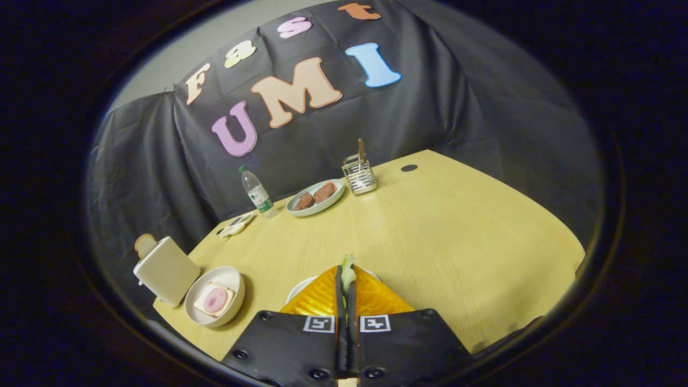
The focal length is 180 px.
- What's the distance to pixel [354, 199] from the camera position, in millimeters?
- It's 524 millimeters away.
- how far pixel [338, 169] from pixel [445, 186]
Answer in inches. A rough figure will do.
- About 23 inches apart.
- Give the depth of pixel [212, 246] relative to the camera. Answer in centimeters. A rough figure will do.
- It's about 58 centimeters away.
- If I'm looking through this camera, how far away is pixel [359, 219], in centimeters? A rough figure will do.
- That's 41 centimeters.
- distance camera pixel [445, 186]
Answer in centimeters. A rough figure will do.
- Roughly 40 centimeters.
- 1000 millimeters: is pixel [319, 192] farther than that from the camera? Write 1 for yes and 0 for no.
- 0
